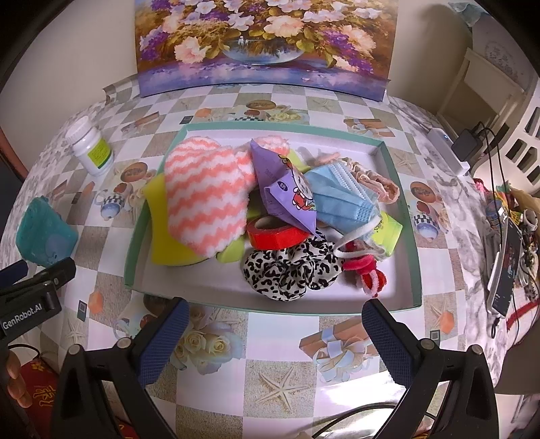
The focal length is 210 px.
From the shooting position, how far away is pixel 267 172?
16.4 cm

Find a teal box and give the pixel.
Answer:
(44,233)

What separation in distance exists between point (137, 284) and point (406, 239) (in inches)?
11.53

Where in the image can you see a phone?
(506,267)

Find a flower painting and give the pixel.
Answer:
(267, 44)

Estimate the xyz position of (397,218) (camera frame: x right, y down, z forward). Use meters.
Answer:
(0.148, -0.023, 0.216)

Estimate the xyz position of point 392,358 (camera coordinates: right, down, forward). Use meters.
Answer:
(0.051, 0.052, 0.068)

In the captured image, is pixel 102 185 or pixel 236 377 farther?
pixel 102 185

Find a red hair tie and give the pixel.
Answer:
(365,270)

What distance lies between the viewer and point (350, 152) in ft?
0.882

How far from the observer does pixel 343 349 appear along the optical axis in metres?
0.169

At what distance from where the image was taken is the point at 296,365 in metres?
0.163

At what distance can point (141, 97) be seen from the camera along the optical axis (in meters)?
0.353

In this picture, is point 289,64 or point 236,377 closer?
point 236,377

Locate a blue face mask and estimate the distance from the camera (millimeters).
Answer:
(341, 196), 164 millimeters

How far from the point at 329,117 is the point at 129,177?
1.103ft

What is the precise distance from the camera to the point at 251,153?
0.179 metres

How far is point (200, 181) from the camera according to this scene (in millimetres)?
155

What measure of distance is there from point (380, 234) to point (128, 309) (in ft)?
0.904

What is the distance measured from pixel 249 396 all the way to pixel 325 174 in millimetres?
230

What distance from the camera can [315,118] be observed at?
0.988ft

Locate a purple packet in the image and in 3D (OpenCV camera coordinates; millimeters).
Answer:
(287, 192), at (9, -30, 137)

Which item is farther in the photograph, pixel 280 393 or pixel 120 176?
pixel 120 176
